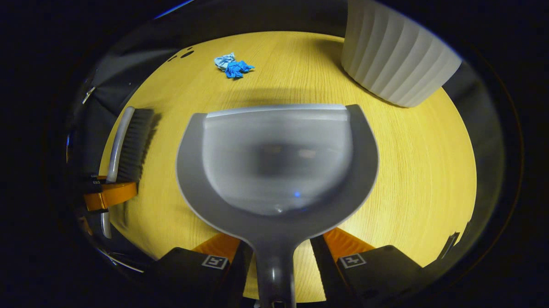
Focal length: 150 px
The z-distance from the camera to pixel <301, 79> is 20.4 cm.
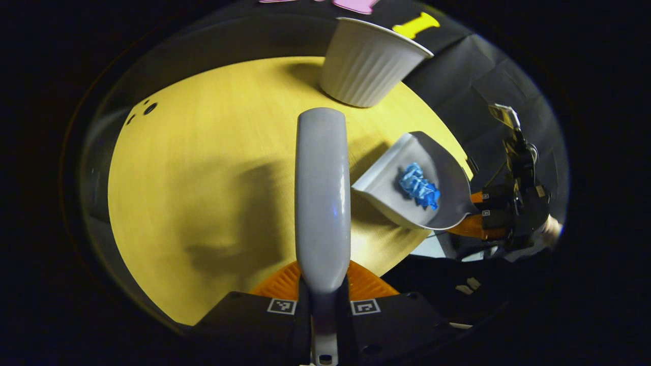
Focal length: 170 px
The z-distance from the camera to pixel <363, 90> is 28.0 cm.
